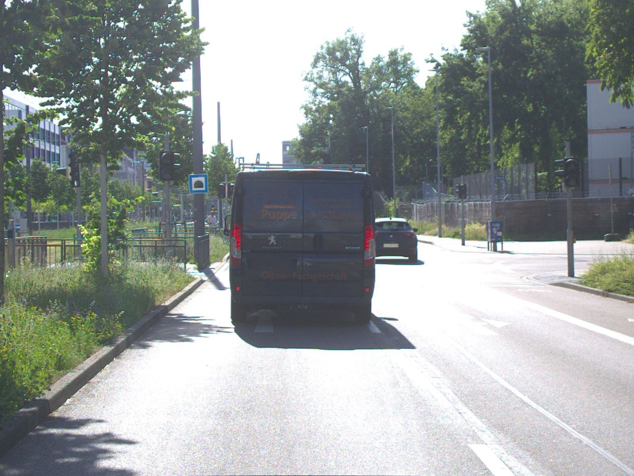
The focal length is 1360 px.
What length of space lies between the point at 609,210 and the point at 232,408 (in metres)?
60.8

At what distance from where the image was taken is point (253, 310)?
18.8 meters

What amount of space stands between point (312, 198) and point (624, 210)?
2090 inches

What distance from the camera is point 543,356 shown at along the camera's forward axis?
15.1 m

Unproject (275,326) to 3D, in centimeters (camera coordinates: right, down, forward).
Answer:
(-57, 121, 1879)

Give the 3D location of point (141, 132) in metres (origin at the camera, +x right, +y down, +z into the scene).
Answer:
(-3.26, -1.95, 25.22)

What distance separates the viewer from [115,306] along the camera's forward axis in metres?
17.3

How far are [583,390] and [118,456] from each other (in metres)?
5.10

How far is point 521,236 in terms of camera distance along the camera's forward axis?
2781 inches

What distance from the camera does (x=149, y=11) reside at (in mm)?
25588

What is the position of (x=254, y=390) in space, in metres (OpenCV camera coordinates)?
(-0.54, 1.32, 11.84)

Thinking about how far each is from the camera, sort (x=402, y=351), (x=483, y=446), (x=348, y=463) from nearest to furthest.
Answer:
(x=348, y=463), (x=483, y=446), (x=402, y=351)

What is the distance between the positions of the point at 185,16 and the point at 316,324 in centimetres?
839

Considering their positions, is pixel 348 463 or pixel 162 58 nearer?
pixel 348 463

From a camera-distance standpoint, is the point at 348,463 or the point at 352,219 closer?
the point at 348,463

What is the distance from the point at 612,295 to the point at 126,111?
33.1 ft

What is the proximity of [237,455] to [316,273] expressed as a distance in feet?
31.6

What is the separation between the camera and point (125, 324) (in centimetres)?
1513

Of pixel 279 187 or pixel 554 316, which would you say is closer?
pixel 279 187

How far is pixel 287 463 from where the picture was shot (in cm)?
839

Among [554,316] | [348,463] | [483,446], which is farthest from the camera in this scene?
[554,316]

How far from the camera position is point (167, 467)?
27.2ft

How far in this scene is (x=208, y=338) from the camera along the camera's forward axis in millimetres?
16824
